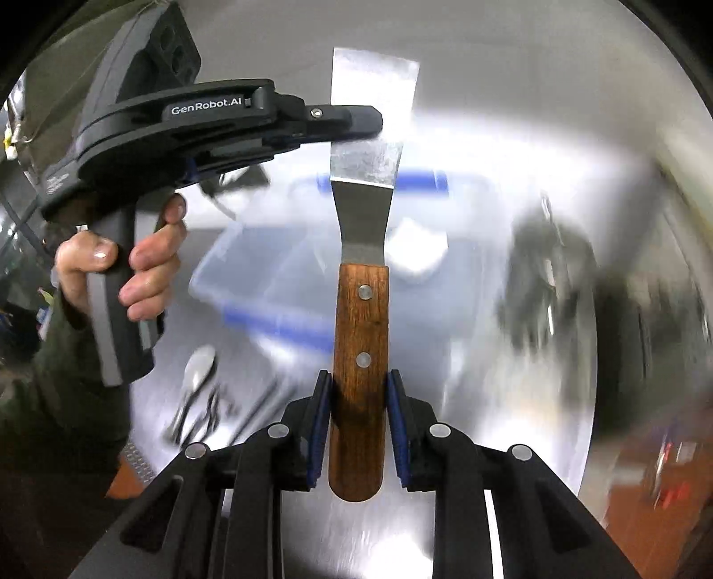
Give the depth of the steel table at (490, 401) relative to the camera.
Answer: 25.3 cm or so.
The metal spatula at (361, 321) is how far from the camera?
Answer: I'd estimate 11.7 cm.
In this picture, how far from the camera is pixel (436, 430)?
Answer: Somewhere near 7.5 cm.
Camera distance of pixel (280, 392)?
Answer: Roughly 32.8 cm from the viewpoint.
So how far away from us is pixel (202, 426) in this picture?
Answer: Approximately 32.5 cm.
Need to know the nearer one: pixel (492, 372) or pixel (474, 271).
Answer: Going with pixel (492, 372).
